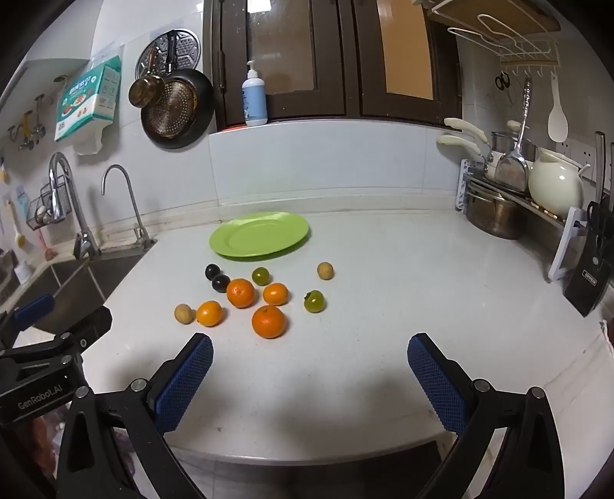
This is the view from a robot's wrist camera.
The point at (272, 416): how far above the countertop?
Around 0.0 in
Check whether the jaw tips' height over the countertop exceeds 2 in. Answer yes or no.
Yes
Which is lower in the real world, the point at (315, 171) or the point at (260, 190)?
The point at (260, 190)
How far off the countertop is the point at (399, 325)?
Around 0.0 in
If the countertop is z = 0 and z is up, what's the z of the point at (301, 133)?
Around 8.5 in
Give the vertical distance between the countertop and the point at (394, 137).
Around 8.0 in
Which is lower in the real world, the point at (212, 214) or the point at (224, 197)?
The point at (212, 214)
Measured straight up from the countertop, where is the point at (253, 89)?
Around 13.6 in
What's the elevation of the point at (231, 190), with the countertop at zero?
Around 3.2 in
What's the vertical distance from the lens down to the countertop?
Around 8.6 in
